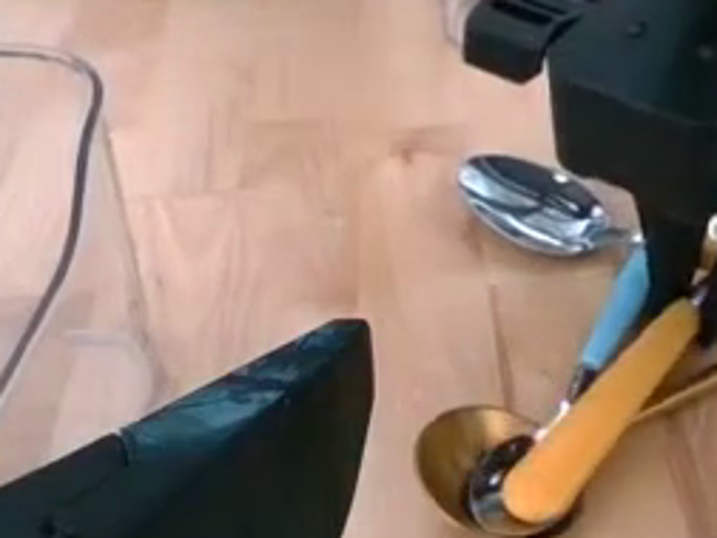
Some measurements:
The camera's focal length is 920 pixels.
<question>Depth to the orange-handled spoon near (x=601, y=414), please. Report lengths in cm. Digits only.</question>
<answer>26.0</answer>
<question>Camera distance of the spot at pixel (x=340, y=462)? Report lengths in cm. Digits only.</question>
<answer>9.9</answer>
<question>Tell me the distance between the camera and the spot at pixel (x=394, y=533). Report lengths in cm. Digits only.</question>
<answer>27.5</answer>
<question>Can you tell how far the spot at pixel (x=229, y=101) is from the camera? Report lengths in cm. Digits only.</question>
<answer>43.6</answer>
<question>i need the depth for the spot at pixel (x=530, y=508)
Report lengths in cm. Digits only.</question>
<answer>24.9</answer>
